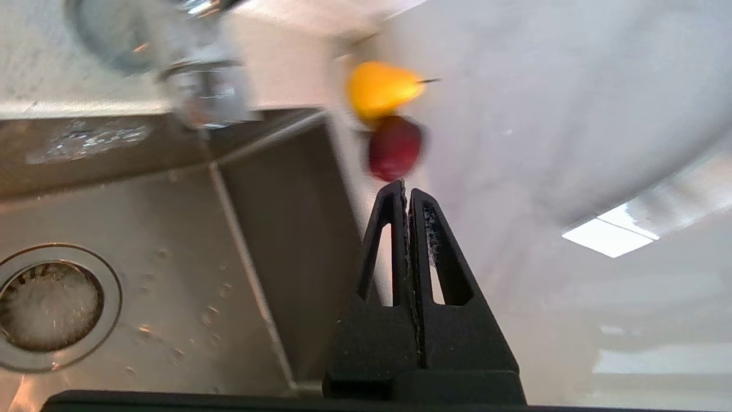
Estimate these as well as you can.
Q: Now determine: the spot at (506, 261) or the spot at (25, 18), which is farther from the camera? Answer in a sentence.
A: The spot at (506, 261) lies farther out.
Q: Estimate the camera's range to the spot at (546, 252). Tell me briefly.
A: 509 mm or so.
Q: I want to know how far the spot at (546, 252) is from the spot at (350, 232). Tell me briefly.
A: Estimated: 271 mm.
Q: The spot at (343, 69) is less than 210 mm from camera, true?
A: no
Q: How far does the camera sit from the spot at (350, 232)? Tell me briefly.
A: 486 mm from the camera.
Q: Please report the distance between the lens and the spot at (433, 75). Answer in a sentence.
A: It's 514 mm away.
